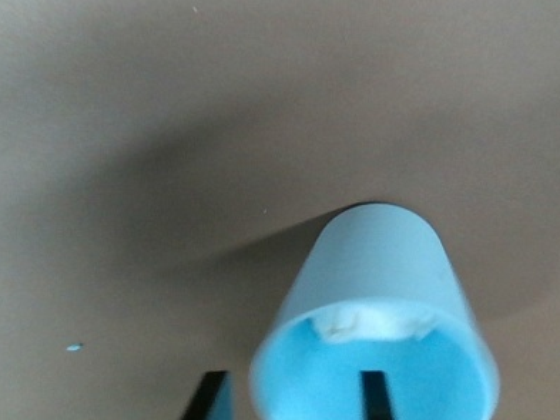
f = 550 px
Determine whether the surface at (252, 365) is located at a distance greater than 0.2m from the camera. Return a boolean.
true

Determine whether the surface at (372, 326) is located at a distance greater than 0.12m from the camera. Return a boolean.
true

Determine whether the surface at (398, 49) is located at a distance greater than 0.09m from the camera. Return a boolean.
true

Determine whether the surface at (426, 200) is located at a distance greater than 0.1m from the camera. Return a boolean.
true

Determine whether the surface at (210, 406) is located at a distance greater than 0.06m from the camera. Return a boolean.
true

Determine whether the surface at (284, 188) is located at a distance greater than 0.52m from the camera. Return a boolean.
false

